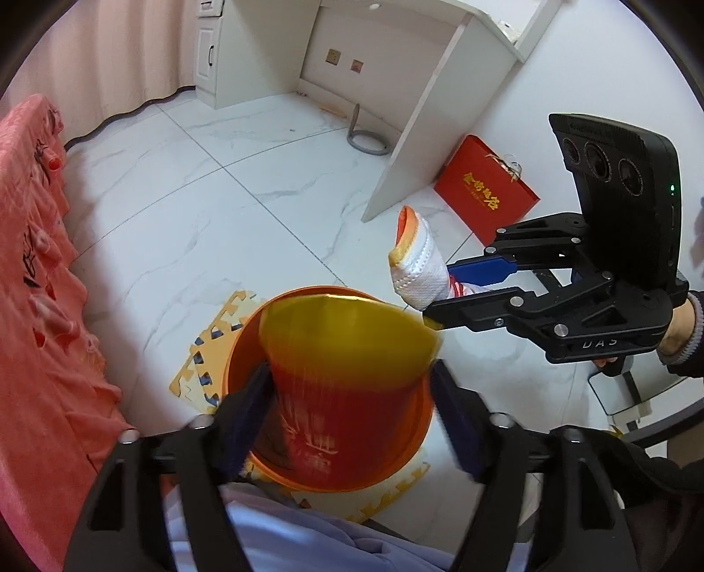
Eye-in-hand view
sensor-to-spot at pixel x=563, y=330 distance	3.6 in
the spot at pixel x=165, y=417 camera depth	17.9 in
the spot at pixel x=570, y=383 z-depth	32.1 in
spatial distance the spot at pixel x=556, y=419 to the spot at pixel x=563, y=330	40.1 in
